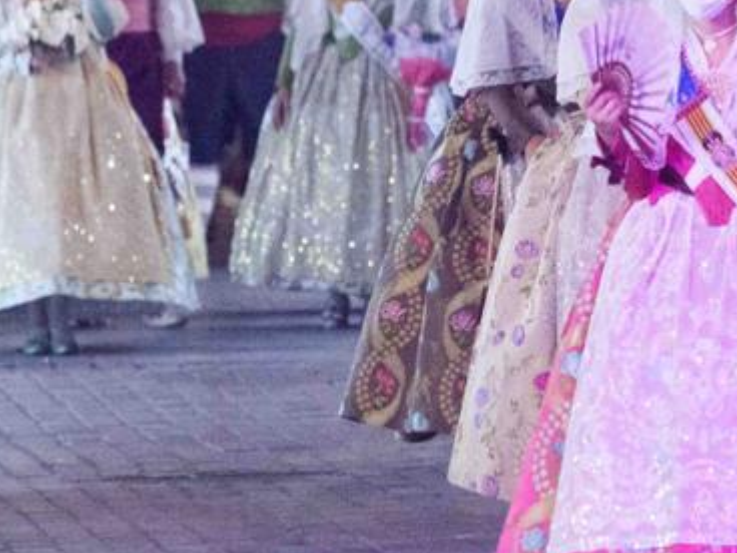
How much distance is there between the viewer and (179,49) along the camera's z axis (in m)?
18.9

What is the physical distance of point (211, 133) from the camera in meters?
23.8

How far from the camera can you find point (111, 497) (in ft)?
42.6

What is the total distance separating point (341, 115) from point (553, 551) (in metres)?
8.86

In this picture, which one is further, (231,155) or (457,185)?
(231,155)

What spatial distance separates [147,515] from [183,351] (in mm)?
4968

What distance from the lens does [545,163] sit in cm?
1242

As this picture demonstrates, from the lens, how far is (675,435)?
9973 mm

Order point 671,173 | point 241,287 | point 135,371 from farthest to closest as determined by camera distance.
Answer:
point 241,287 > point 135,371 > point 671,173

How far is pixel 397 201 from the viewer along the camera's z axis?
61.5 ft

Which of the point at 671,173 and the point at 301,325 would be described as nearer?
the point at 671,173

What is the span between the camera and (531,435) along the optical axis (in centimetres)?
1117

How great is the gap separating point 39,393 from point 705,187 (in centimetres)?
630

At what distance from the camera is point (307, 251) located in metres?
18.9

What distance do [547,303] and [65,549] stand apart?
4.70 ft

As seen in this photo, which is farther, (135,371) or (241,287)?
(241,287)

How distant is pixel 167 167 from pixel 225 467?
15.0 ft

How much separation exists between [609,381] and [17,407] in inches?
224

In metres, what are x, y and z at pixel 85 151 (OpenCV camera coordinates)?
(-1.09, -0.48, 17.44)

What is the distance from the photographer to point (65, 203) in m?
17.3

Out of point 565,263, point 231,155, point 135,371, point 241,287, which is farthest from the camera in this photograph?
point 231,155

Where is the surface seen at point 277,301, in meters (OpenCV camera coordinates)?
(-0.40, 0.11, 19.82)

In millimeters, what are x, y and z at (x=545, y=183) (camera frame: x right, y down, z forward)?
(484, -254, 12364)
